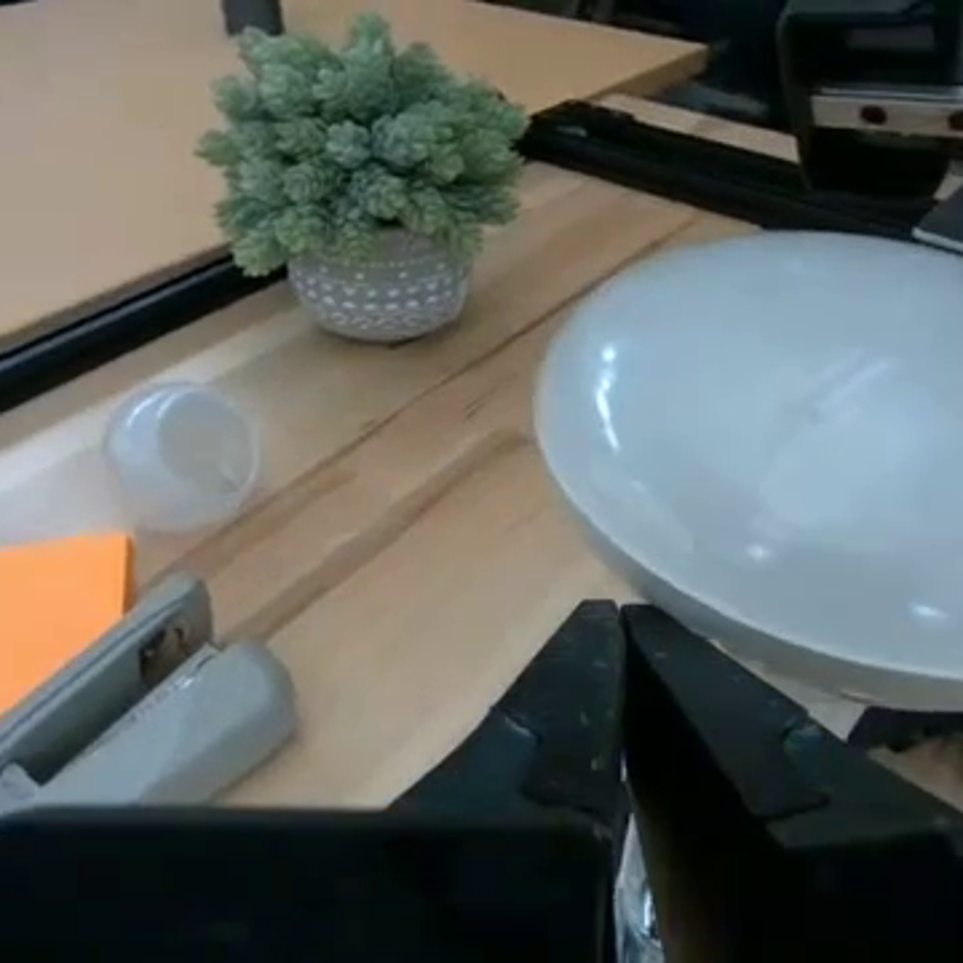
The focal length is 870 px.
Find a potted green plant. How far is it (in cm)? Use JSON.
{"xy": [365, 159], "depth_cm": 36.7}
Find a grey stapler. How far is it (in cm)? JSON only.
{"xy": [164, 712], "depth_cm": 24.1}
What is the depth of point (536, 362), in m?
0.434
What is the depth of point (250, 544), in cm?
33.1
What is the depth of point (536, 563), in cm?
32.7
